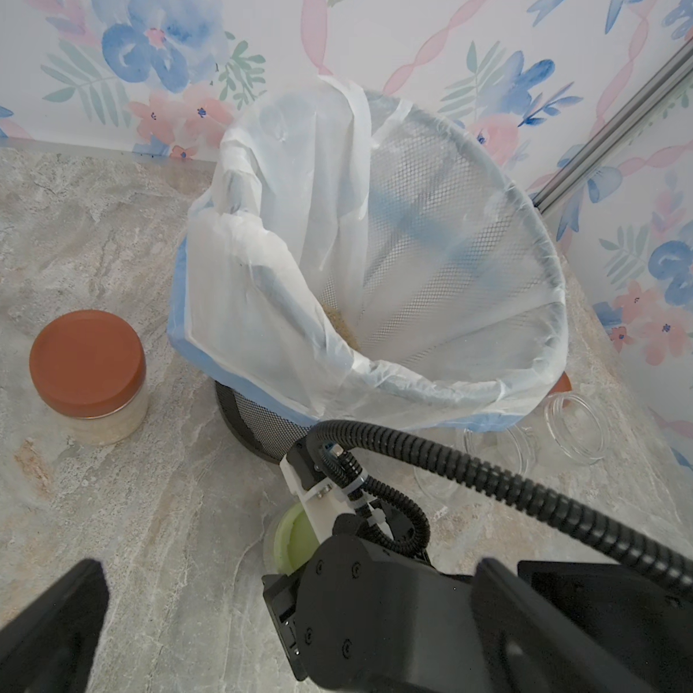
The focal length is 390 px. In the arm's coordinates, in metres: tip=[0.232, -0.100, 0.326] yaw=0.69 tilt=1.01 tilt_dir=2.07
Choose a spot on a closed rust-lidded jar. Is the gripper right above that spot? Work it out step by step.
Closed rust-lidded jar: pixel (87, 366)
Going straight down, the gripper lands at: (191, 582)
Gap right in the image ≈ -0.105 m
Gap up in the image ≈ 0.137 m
Image right, in the arm's axes = (cos(yaw), sin(yaw)) = (cos(0.69), sin(0.69)) = (0.771, 0.637)
Image up, in the arm's axes = (-sin(yaw), cos(yaw)) = (-0.637, 0.771)
Move = gap right × image right + gap up × image up = -0.105 × (0.771, 0.637) + 0.137 × (-0.637, 0.771) = (-0.168, 0.039) m
Goal = tip + move = (0.232, -0.100) + (-0.168, 0.039) = (0.064, -0.061) m
Length of the move = √((-0.168)² + 0.039²) = 0.172 m
Lined up (within 0.02 m)? 0.172 ≥ 0.02, so no
